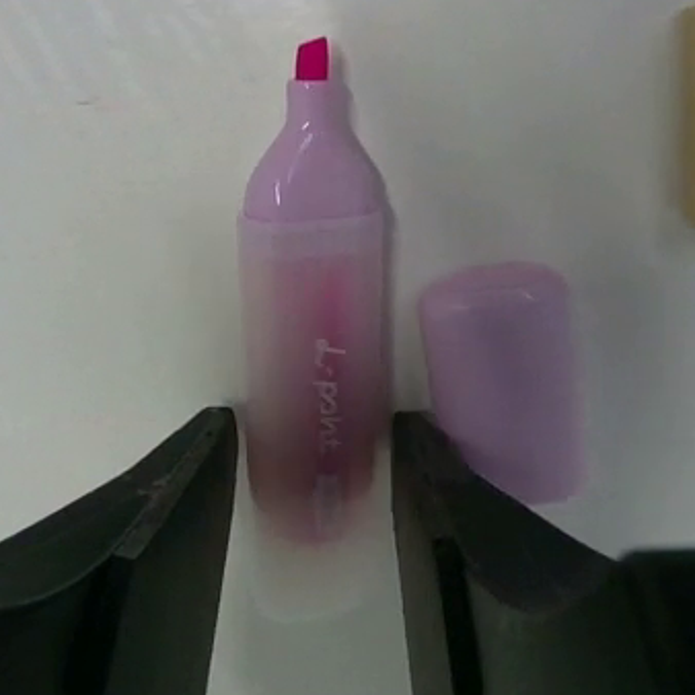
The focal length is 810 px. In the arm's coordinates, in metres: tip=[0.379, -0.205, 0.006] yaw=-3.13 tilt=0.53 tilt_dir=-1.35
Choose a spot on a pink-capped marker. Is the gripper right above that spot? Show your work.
Pink-capped marker: at (311, 229)
Spot straight below the gripper: (311, 429)
Offset right in the image ≈ 0.001 m
Offset up in the image ≈ 0.038 m
Image right, in the arm's axes = (cos(yaw), sin(yaw)) = (cos(-3.13), sin(-3.13)) = (-1.000, -0.012)
Image up, in the arm's axes = (-sin(yaw), cos(yaw)) = (0.012, -1.000)
Move = offset right × image right + offset up × image up = 0.001 × (-1.000, -0.012) + 0.038 × (0.012, -1.000) = (-0.001, -0.038) m
New position = tip + move = (0.379, -0.205) + (-0.001, -0.038) = (0.378, -0.243) m
Distance to move = √((-0.001)² + (-0.038)²) = 0.038 m
Lined up (within 0.02 m)? 0.038 ≥ 0.02, so no
